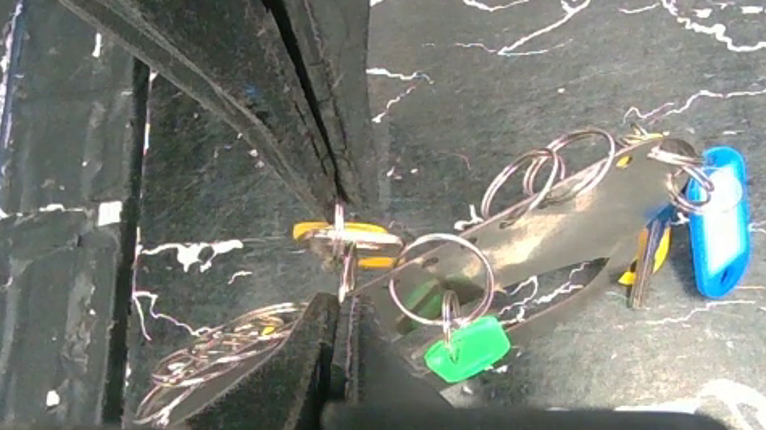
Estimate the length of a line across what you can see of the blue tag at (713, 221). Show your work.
Real size ~ 1.7 cm
Edge pixels: (690, 224), (749, 219)
Size in pixels = sqrt((749 - 690)**2 + (224 - 219)**2) = 59 px
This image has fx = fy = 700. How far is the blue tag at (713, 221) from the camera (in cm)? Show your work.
Distance from the camera = focal length * real size / size in pixels = 700 * 1.7 / 59 = 20.2 cm
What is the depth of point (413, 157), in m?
0.251
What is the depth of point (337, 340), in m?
0.114
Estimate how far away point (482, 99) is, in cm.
25.0
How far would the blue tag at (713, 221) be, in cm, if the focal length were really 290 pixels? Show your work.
Distance from the camera = focal length * real size / size in pixels = 290 * 1.7 / 59 = 8.4 cm
